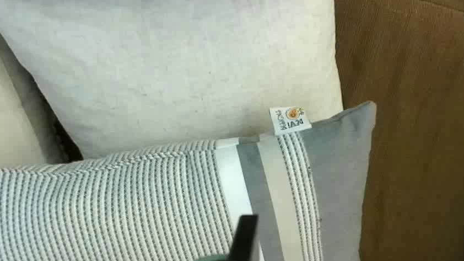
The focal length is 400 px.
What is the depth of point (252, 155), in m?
0.458
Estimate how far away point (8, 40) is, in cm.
46.2
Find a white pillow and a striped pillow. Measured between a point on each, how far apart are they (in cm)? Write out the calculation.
White pillow: pixel (162, 65), depth: about 46.6 cm
Striped pillow: pixel (47, 230), depth: about 45.3 cm
Difference across the image: about 22.6 cm
Depth difference = 46.6 - 45.3 = 1.3 cm
Straight-line distance = sqrt(difference across the image^2 + depth difference^2) = sqrt(22.6^2 + 1.3^2) = 22.6 cm
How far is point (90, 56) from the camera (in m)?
0.453
